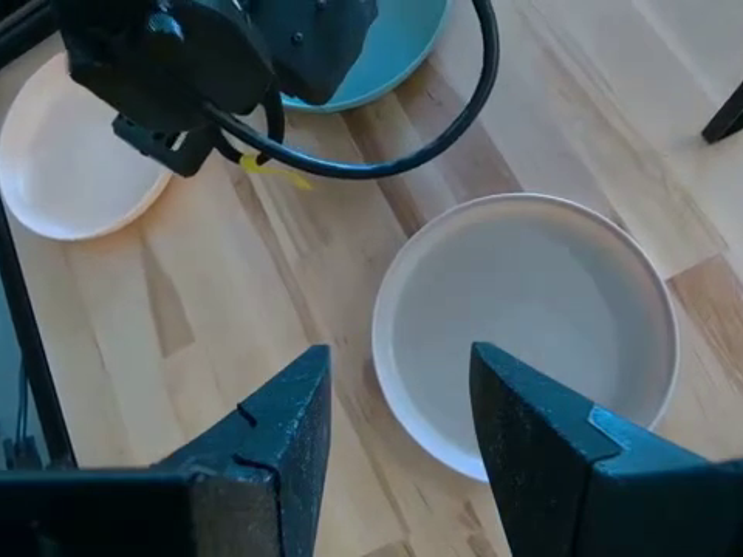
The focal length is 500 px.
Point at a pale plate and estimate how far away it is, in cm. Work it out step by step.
Pixel: (520, 276)
Opposite edges: (377, 373), (661, 281)
Size in pixels = sqrt((661 - 377)^2 + (373 - 281)^2) = 299 px
Physical size ≈ 19.1 cm
Distance = focal length * physical size / size in pixels = 500 * 19.1 / 299 = 31.9 cm
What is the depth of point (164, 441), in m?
0.383
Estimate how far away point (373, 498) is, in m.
0.339
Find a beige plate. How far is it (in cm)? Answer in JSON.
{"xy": [79, 184], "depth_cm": 44.7}
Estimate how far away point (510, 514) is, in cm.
8.5
